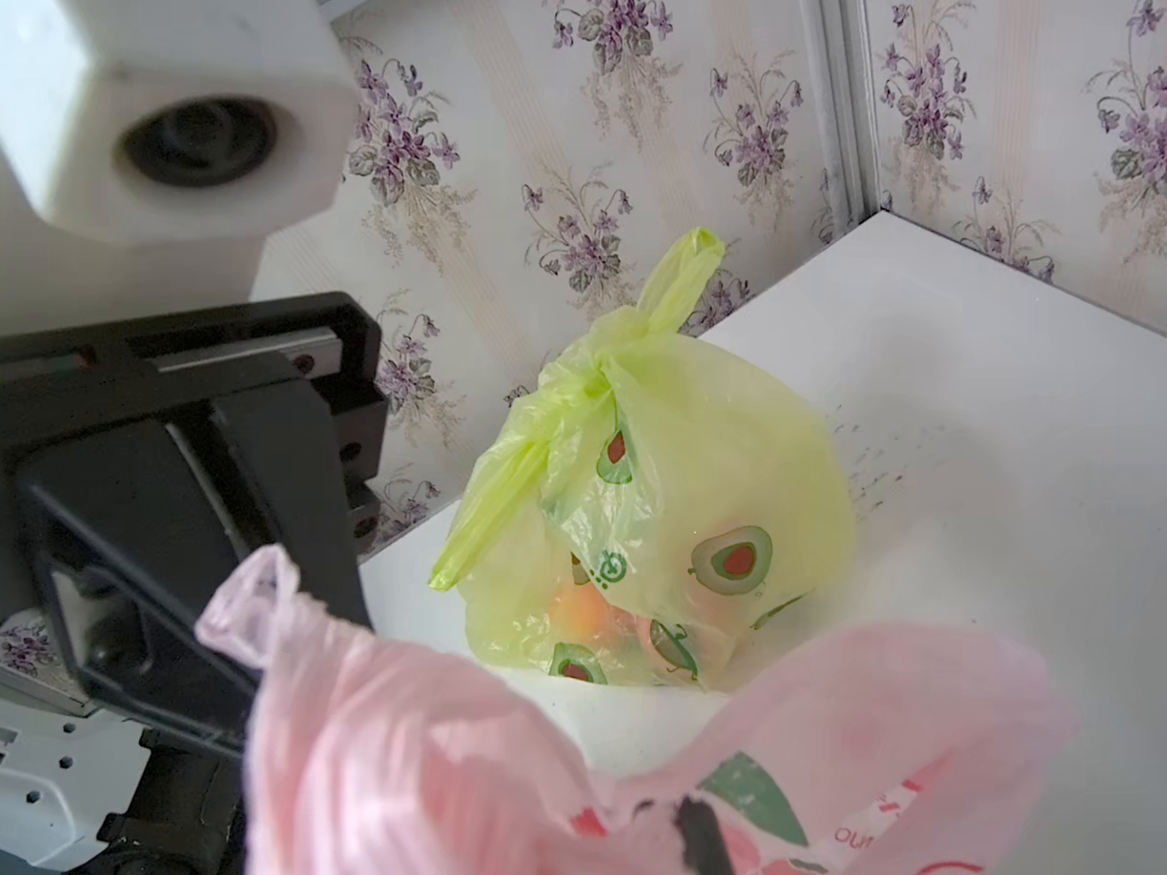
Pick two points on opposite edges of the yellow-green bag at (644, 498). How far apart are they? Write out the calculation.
Real span ≈ 19.7 cm
Opposite edges: (538, 386), (763, 623)
Span in the image = √((763 − 538)² + (623 − 386)²) = 327 px
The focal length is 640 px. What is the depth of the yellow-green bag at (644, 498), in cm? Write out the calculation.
Distance = focal length × real span ÷ span in the image = 640 × 19.7 ÷ 327 = 38.6 cm
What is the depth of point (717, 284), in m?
0.769
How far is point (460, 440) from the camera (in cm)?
72.7
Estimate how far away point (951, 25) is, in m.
0.558
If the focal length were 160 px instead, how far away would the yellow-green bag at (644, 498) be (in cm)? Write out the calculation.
Distance = focal length × real span ÷ span in the image = 160 × 19.7 ÷ 327 = 9.6 cm
